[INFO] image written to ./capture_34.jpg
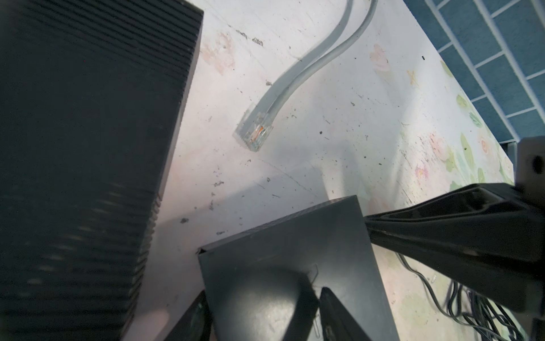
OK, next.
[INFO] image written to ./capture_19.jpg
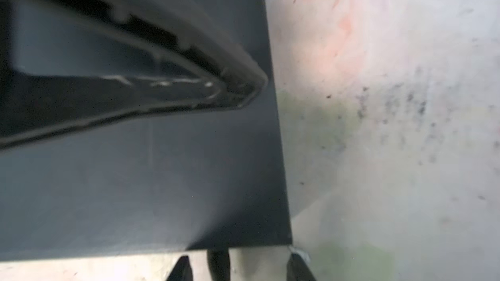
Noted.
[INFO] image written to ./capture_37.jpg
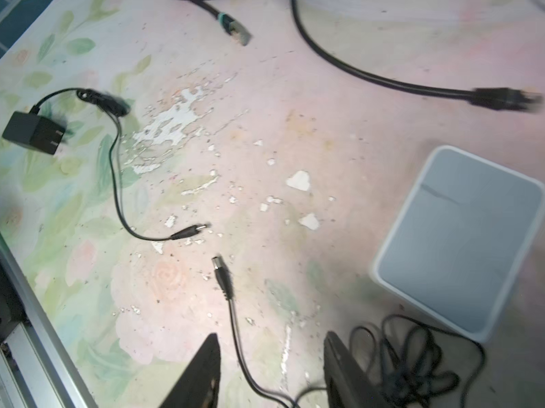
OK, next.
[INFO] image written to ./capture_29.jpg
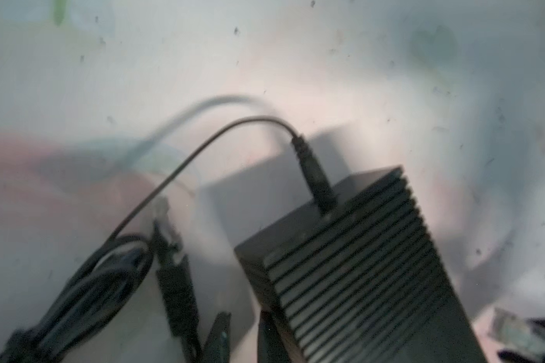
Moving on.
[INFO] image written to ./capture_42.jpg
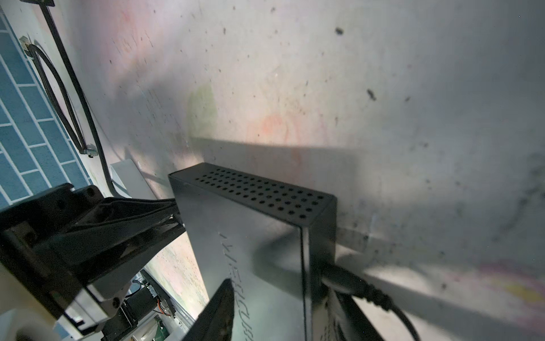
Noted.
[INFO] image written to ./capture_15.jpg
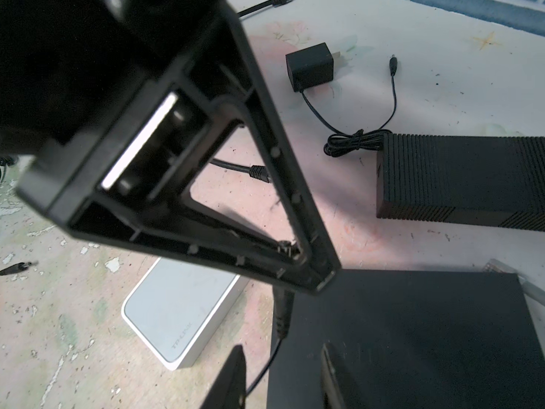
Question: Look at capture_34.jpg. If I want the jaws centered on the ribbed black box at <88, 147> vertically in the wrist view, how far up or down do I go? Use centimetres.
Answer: 6.8 up

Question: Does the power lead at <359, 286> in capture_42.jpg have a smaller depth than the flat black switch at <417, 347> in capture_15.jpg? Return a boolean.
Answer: true

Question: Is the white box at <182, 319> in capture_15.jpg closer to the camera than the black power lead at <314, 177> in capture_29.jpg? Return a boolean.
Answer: false

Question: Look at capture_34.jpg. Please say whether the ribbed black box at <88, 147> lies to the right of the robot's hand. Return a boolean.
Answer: false

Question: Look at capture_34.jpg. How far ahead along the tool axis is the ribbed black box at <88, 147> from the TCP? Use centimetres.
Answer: 0.8

